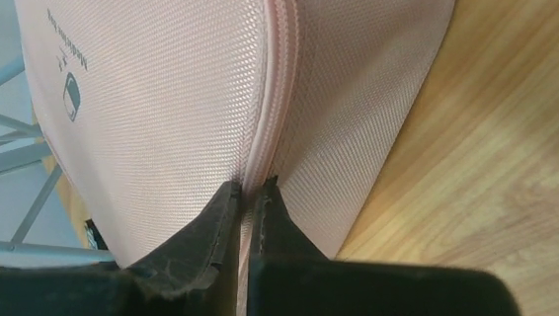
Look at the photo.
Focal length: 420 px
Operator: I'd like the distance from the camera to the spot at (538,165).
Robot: ~15.8 cm.
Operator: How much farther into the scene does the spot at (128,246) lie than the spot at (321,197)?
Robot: ~5.4 cm.
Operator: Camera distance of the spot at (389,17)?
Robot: ~13.6 cm.
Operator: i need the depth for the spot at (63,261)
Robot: ~47.8 cm.
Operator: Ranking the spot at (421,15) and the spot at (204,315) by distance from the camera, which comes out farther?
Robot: The spot at (421,15).
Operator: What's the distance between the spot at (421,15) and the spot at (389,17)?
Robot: ~1.9 cm.
